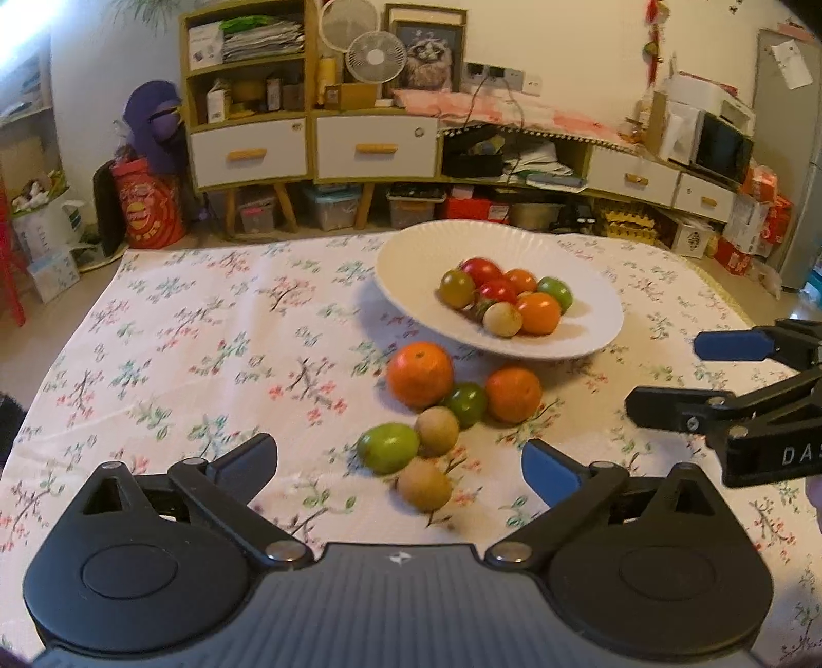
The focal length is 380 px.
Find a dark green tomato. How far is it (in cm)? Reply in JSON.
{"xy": [466, 404], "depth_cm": 22.8}
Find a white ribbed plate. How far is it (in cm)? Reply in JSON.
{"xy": [411, 267], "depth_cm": 32.5}
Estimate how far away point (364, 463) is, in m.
0.203
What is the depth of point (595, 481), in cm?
8.3
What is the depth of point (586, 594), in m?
0.045
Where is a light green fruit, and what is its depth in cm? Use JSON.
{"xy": [388, 447], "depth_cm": 20.2}
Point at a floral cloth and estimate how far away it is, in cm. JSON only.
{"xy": [205, 338], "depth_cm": 28.7}
